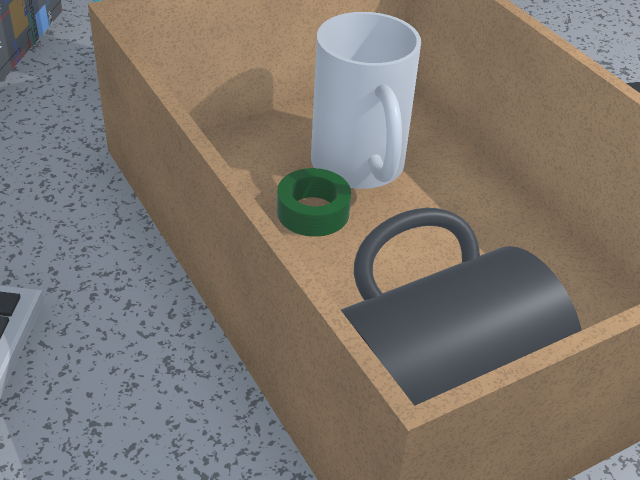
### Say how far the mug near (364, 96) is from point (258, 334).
0.192 metres

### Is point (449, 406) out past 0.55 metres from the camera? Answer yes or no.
no

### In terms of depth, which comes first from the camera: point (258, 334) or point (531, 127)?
point (258, 334)

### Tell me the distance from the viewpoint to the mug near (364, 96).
0.602 metres

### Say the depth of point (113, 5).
0.598 metres

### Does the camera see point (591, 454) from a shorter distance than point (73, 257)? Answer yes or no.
yes

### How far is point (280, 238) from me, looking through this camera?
0.439 metres

